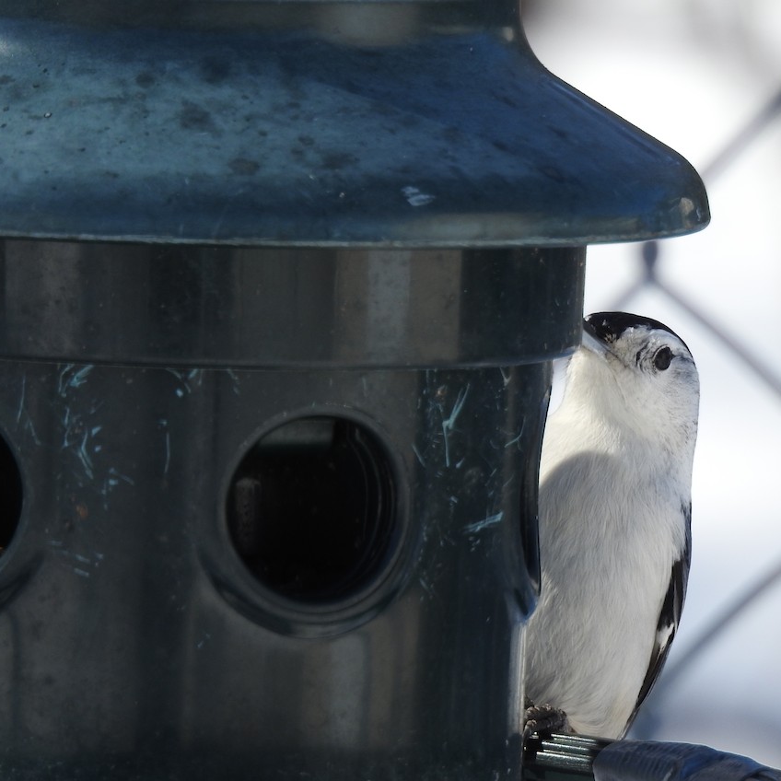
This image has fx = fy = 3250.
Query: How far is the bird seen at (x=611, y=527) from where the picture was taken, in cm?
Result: ~82.0 cm
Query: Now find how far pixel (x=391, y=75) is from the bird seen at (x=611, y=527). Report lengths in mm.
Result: ~285 mm
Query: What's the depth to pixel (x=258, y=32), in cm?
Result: ~55.3 cm
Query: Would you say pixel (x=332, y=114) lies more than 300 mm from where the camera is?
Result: yes
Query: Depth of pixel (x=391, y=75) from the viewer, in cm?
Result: ~55.4 cm
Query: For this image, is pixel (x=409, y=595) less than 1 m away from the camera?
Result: yes
